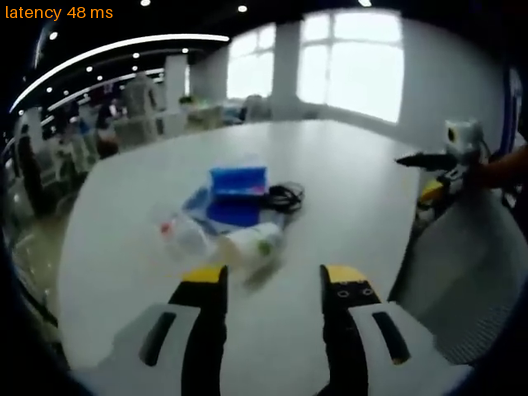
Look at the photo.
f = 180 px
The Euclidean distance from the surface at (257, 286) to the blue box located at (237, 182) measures 8.8 inches.
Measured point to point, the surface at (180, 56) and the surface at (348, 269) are 244.1 inches apart.
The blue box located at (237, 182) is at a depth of 14.8 inches.
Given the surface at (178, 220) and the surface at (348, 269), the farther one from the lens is the surface at (178, 220).
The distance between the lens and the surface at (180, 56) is 140.6 inches.
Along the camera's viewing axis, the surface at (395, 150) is 40.9 inches out.
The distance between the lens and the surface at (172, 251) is 10.1 inches.
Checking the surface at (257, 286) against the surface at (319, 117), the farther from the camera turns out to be the surface at (319, 117).
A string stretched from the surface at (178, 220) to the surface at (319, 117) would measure 110.1 inches.
